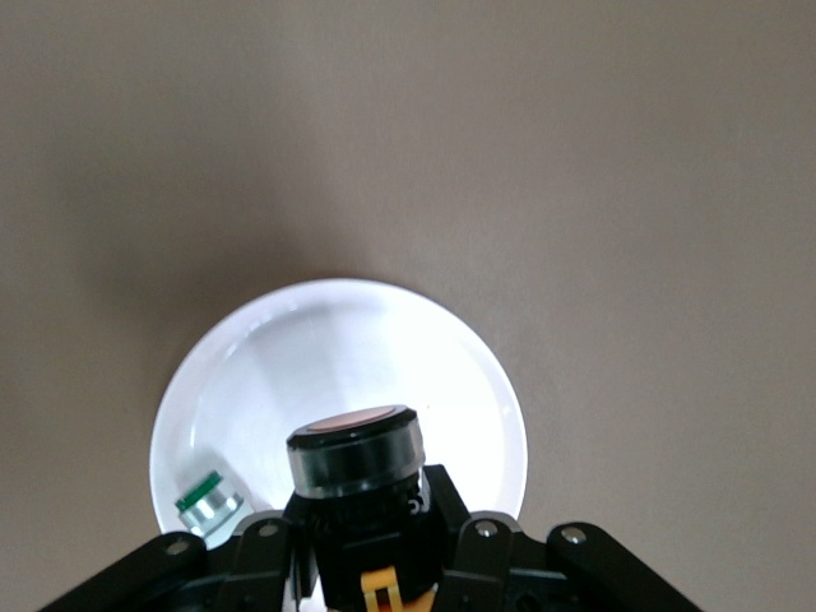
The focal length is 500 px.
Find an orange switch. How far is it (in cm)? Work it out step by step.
Location: (358, 474)
Endpoints: (290, 467), (421, 438)
Apparent span = √((421 − 290)² + (467 − 438)²) = 134 px
True span ≈ 3.3 cm
Distance from the camera = focal length × true span ÷ apparent span = 500 × 3.3 ÷ 134 = 12.3 cm
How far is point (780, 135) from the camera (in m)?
0.273
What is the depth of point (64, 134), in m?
0.236
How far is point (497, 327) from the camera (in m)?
0.263
